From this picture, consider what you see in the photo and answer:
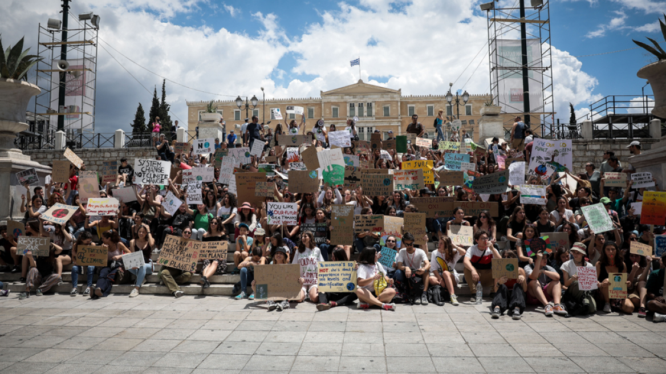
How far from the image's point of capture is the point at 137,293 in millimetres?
7418

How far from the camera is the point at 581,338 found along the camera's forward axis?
4859mm

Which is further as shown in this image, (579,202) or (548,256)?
(579,202)

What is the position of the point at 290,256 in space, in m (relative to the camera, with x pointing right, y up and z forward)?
(-0.76, -1.25, 7.54)

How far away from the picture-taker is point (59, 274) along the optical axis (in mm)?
7777

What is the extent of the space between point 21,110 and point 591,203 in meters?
13.6

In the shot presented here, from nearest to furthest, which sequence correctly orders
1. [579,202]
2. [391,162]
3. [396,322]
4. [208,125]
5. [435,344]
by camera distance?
[435,344]
[396,322]
[579,202]
[391,162]
[208,125]

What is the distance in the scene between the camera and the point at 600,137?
60.5ft

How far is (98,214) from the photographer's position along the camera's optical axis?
8719 mm

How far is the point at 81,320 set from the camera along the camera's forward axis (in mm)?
5773

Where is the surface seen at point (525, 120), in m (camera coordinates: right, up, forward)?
(9.14, 3.18, 19.92)

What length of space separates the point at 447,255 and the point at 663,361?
333 centimetres

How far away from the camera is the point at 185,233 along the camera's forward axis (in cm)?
759

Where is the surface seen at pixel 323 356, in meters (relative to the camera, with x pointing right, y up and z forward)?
(-0.10, -1.75, 4.33)

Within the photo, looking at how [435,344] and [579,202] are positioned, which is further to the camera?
[579,202]

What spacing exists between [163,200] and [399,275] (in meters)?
5.61

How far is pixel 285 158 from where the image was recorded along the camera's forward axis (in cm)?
1310

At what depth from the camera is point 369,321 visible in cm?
568

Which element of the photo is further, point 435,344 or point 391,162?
point 391,162

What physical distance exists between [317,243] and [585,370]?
4.76 meters

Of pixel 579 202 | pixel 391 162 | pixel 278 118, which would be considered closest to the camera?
pixel 579 202

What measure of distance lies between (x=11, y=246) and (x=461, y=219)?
29.3 feet

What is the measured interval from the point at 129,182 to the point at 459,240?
33.0 feet
